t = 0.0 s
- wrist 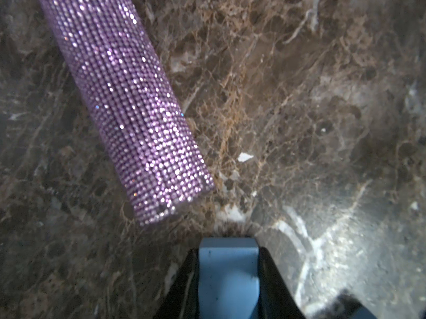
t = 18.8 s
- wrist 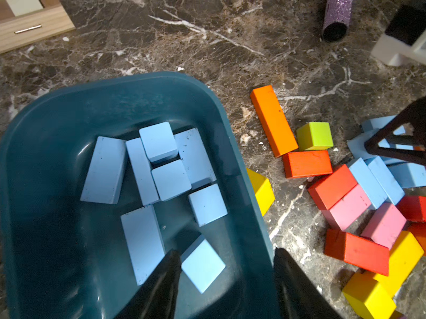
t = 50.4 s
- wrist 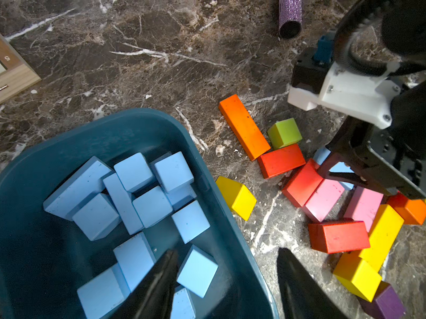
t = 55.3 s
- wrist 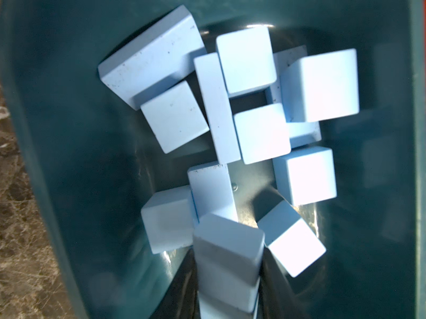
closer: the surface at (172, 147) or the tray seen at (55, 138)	The tray seen at (55, 138)
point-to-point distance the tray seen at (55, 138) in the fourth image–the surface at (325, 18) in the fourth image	15.0 cm
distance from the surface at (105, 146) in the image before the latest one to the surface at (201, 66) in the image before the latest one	17.3 cm
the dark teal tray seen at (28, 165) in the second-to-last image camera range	16.2 cm
